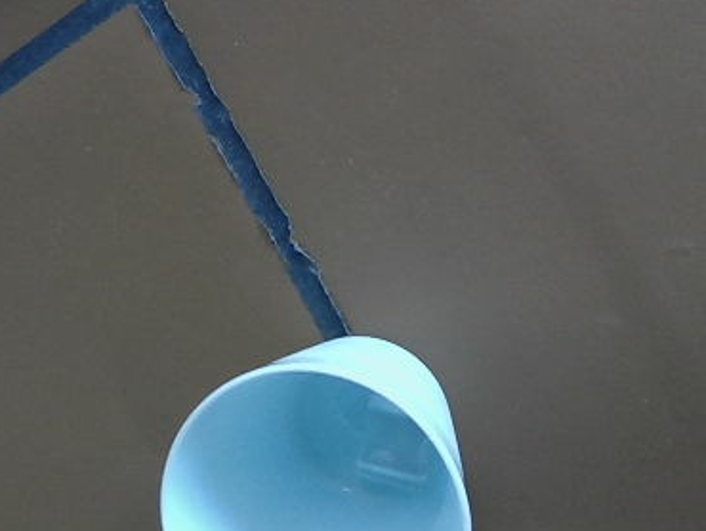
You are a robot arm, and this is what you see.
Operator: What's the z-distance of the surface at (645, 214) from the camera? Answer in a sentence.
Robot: The camera's distance to the surface at (645, 214) comes out to 0.274 m.
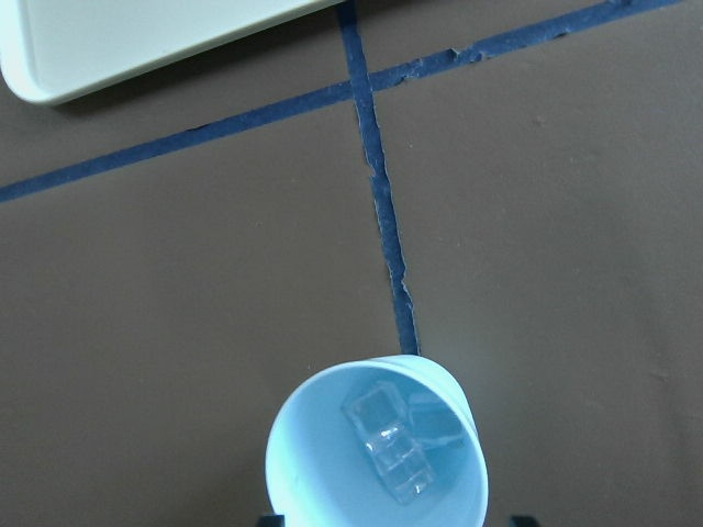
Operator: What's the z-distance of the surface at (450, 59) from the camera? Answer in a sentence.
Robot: The camera's distance to the surface at (450, 59) comes out to 0.249 m.
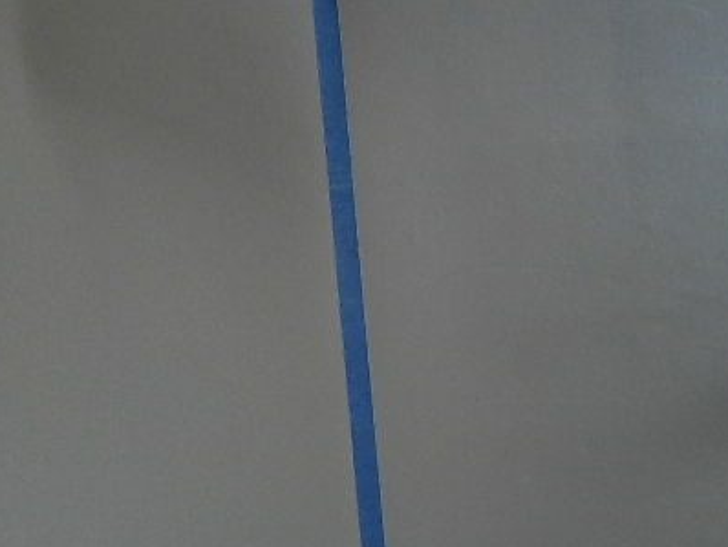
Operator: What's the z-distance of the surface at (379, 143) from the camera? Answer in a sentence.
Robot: The camera's distance to the surface at (379, 143) comes out to 0.345 m.
